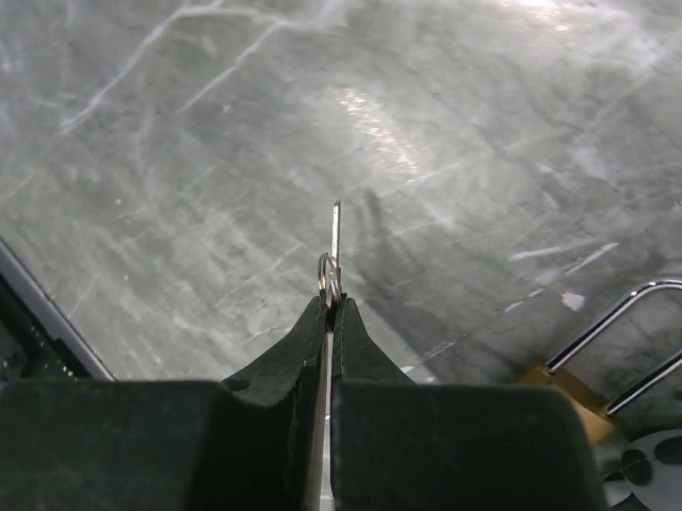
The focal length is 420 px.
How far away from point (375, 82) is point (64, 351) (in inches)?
11.51

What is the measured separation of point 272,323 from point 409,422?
0.167 meters

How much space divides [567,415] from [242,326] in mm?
184

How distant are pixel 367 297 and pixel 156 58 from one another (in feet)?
0.431

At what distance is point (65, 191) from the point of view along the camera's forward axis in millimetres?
230

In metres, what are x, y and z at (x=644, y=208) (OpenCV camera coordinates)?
(0.082, -0.012, 0.114)

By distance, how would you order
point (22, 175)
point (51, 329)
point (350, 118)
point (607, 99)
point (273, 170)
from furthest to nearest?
point (51, 329)
point (22, 175)
point (273, 170)
point (350, 118)
point (607, 99)

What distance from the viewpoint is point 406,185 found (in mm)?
143

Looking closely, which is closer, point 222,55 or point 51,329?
point 222,55

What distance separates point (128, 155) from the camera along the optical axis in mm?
198

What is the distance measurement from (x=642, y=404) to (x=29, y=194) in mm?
317

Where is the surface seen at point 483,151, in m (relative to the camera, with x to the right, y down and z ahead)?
(0.041, -0.031, 0.128)

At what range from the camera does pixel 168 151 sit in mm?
186

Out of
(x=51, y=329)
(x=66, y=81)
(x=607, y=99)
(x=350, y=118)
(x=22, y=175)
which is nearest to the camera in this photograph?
(x=607, y=99)

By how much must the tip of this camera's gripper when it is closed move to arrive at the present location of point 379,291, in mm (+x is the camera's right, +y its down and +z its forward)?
(17, -4, 12)

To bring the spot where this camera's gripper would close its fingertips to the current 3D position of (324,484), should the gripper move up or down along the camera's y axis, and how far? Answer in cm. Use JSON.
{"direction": "down", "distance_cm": 2.0}

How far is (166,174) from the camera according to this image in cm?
19.1

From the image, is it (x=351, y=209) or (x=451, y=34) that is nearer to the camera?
(x=451, y=34)

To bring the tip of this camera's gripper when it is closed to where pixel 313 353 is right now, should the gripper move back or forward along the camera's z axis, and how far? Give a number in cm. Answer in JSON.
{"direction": "back", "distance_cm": 5.8}

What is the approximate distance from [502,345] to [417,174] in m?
0.067

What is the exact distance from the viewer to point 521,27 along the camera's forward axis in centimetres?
11.3

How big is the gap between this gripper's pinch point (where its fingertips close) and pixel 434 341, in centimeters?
4.1

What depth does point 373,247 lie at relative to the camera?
0.512ft

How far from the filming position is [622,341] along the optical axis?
0.128 meters

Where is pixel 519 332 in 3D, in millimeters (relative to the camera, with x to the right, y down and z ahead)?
(58, 27, 142)

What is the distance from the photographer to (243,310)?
198 mm

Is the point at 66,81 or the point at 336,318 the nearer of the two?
the point at 336,318
